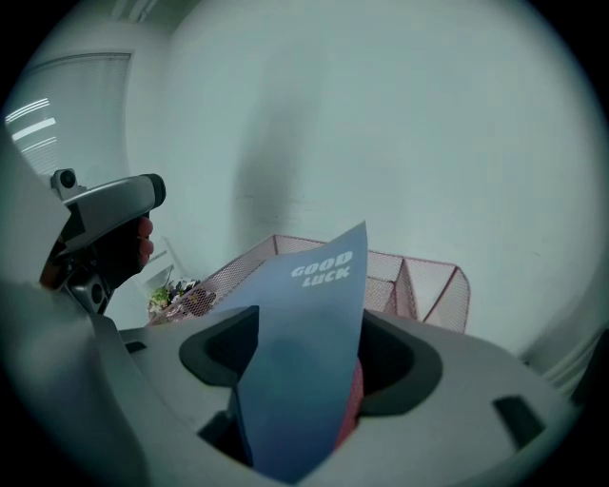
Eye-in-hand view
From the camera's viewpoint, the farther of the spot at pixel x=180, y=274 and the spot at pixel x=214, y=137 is the spot at pixel x=180, y=274.
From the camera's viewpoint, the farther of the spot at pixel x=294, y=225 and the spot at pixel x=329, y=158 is the spot at pixel x=294, y=225.
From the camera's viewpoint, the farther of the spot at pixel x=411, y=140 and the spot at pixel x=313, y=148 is the spot at pixel x=313, y=148.
